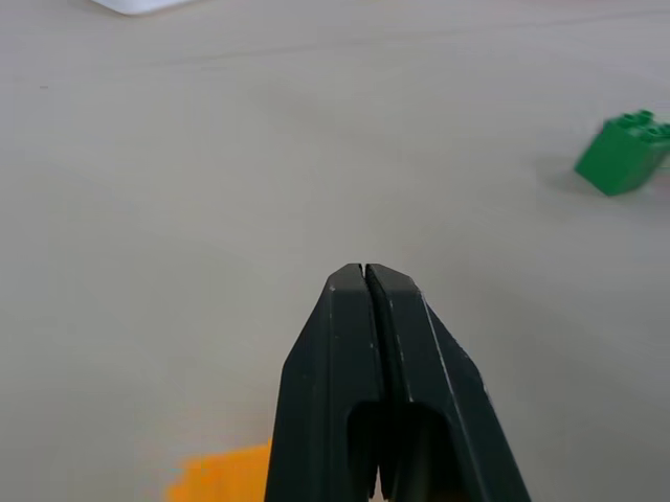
Which is the far one, the spot at pixel [377, 333] or the spot at pixel [626, 192]?
The spot at pixel [626, 192]
Which one is more distant from the lens: the spot at pixel [372, 365] or the spot at pixel [594, 195]?
The spot at pixel [594, 195]
Distance from the spot at pixel [446, 341] to the spot at pixel [594, 195]? Write numbers in words.
Twenty-three centimetres
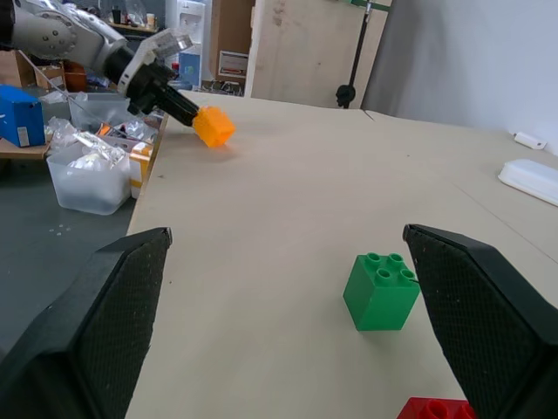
Which is the far one, the spot at pixel [199, 152] or the spot at pixel [382, 392]?
The spot at pixel [199, 152]
Which one is more distant from the lens: the spot at pixel [202, 141] or the spot at pixel [264, 329]?
The spot at pixel [202, 141]
Distance from the spot at pixel [386, 259] to the spot at pixel [199, 152]? Write numbers in words.
Twenty-eight centimetres
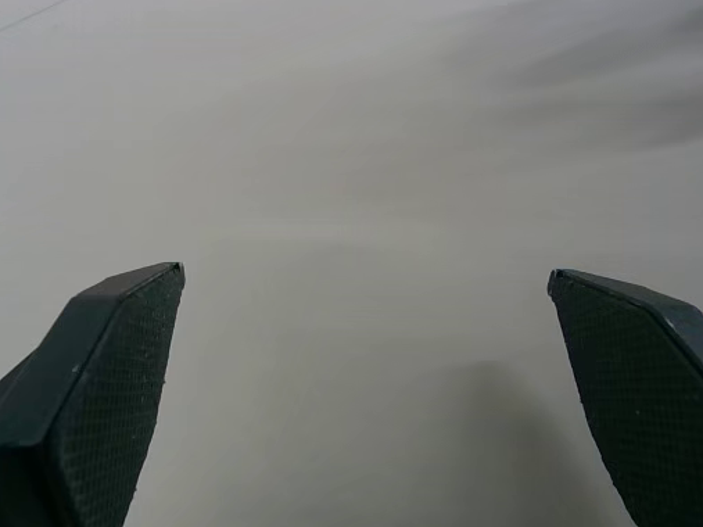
Which is the far one, the spot at pixel [94, 351] or the spot at pixel [2, 31]?
The spot at pixel [2, 31]
Which one is more distant from the lens: the spot at pixel [318, 515] or the spot at pixel [702, 369]?
The spot at pixel [318, 515]
Distance from the spot at pixel [632, 327] to the spot at pixel [2, 31]? Write numbers in words.
Forty centimetres
